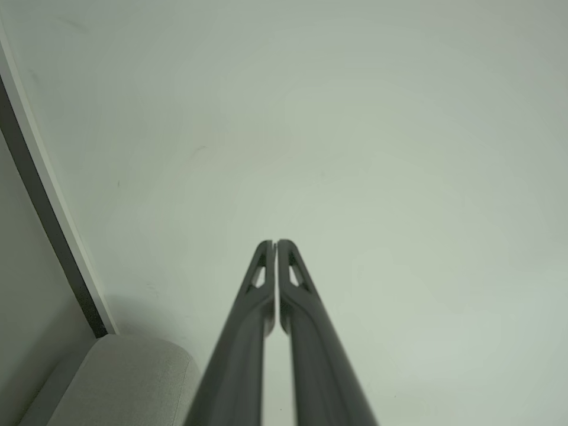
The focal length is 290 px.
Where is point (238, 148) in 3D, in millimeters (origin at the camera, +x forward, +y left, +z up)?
(553, 87, 124)

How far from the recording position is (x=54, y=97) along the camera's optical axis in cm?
49.0

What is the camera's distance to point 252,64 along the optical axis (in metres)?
0.487

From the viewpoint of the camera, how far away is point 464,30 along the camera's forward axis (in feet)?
1.566

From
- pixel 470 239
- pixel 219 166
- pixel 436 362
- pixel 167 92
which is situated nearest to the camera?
pixel 167 92

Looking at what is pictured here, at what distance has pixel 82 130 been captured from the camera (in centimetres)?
52.1

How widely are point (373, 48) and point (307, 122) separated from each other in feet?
0.509

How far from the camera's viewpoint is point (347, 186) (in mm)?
602

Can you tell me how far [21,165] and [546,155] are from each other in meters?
1.052

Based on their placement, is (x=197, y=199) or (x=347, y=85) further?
(x=197, y=199)

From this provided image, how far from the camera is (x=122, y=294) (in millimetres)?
723

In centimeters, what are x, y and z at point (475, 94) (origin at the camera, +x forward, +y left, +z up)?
(52.6, -34.0, 20.9)

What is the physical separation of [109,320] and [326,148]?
739 mm

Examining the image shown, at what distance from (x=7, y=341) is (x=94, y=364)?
0.554 ft

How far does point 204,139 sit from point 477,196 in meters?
0.573

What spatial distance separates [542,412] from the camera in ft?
3.049

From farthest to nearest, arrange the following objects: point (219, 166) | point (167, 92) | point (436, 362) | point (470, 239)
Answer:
point (436, 362), point (470, 239), point (219, 166), point (167, 92)

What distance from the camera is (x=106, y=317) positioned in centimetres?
75.2

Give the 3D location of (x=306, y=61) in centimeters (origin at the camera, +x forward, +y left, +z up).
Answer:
(48.9, -3.6, 25.2)

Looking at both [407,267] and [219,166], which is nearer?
[219,166]

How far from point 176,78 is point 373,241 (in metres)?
0.521

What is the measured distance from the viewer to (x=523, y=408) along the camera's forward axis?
923 millimetres
